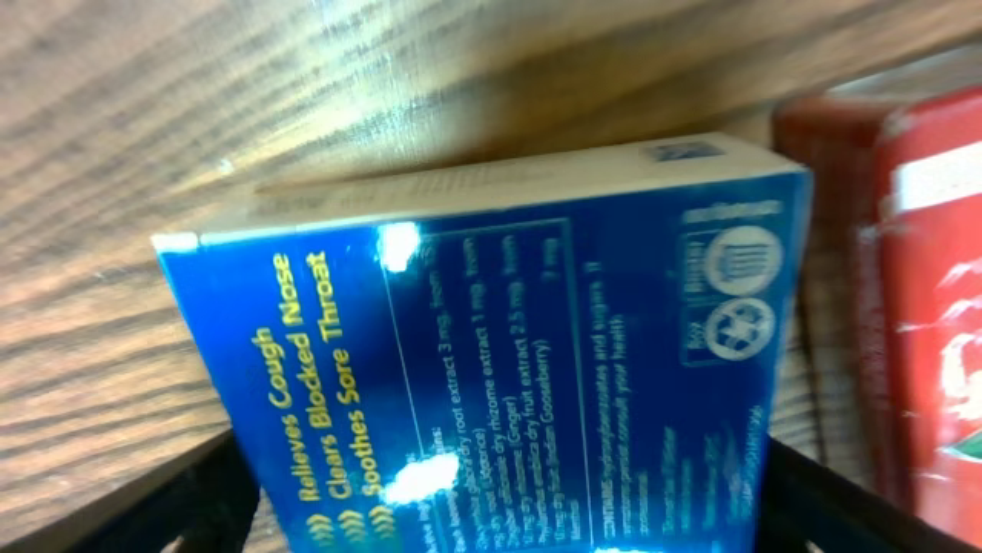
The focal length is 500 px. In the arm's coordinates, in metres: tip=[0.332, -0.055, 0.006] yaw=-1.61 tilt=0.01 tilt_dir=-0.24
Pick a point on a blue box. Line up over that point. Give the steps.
Blue box: at (488, 331)
Spot straight below the gripper: (485, 457)
Error right in the image ~ 0.000 m
Error up in the image ~ 0.038 m
Image right, in the arm's axes = (cos(yaw), sin(yaw)) = (cos(-1.61), sin(-1.61)) = (-0.039, -0.999)
Image up, in the arm's axes = (-sin(yaw), cos(yaw)) = (0.999, -0.039)
Move = error right * image right + error up * image up = 0.000 * (-0.039, -0.999) + 0.038 * (0.999, -0.039) = (0.038, -0.001) m
New position = tip + move = (0.332, -0.055) + (0.038, -0.001) = (0.370, -0.056) m
Length of the move = sqrt(0.038**2 + (-0.001)**2) = 0.038 m
Lined up before moving (within 0.02 m)? 0.038 >= 0.02, so no
